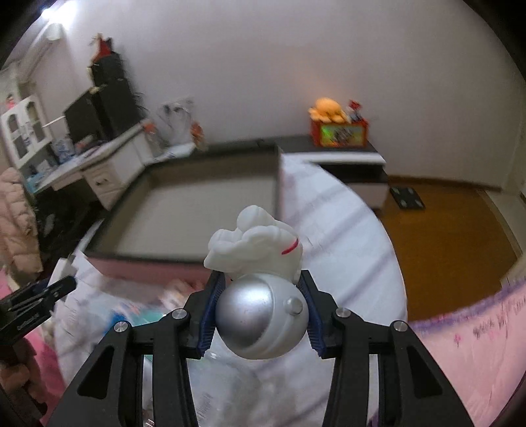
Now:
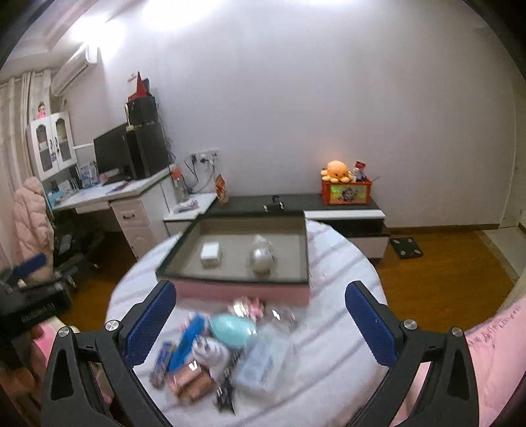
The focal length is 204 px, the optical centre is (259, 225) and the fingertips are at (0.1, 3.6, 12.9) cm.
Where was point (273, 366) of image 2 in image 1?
[212, 409]
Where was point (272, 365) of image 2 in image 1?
[209, 408]
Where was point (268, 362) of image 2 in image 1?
[203, 404]
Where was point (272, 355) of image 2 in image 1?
[207, 393]
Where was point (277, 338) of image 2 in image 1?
[212, 364]
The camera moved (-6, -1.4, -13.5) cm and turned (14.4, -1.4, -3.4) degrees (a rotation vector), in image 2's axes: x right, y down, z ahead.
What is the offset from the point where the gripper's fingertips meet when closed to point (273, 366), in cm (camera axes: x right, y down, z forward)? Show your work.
Same point in image 1: (212, 409)
Lens distortion: too large to triangulate
Depth ≈ 20.1 cm
Right of the camera ≈ 1.8 cm
Down from the camera ≈ 17.0 cm
From the fingertips = (right, down, depth) − fingertips = (1.8, 17.0, 20.1) − (0.1, 3.6, 12.9) = (1.7, 13.4, 7.2) cm
Would closing now pinch that exact spot? no
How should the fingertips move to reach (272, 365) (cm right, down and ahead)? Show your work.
Same point in image 1: (209, 408)
Lens distortion: too large to triangulate
Depth ≈ 20.3 cm
Right of the camera ≈ 1.6 cm
Down from the camera ≈ 17.0 cm
From the fingertips = (right, down, depth) − fingertips = (1.6, 17.0, 20.3) − (0.1, 3.6, 12.9) = (1.5, 13.4, 7.4) cm
Would closing now pinch that exact spot? no
